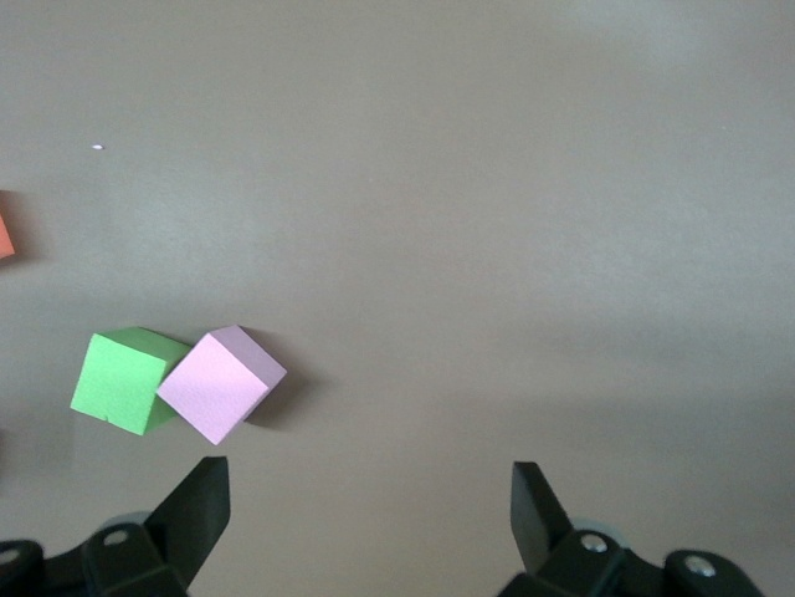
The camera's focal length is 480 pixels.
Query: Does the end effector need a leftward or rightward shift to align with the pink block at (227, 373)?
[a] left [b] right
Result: a
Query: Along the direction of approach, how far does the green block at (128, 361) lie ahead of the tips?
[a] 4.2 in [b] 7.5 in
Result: b
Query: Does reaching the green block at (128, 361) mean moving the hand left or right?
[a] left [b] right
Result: a
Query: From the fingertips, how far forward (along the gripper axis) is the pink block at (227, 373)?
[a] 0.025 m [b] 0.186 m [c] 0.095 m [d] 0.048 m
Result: b
